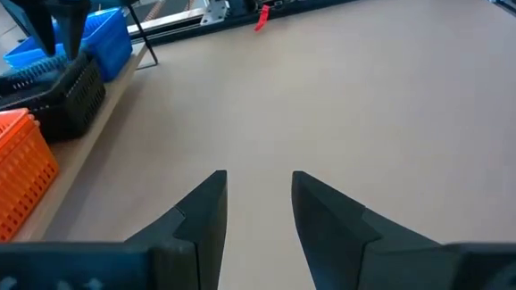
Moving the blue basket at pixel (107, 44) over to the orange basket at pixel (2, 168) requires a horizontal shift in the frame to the left.
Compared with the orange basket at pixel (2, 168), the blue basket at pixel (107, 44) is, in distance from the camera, farther.
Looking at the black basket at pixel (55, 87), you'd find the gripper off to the right in this shot.
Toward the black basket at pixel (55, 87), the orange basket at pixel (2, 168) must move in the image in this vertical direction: up.
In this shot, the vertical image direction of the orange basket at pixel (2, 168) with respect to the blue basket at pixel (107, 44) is down.
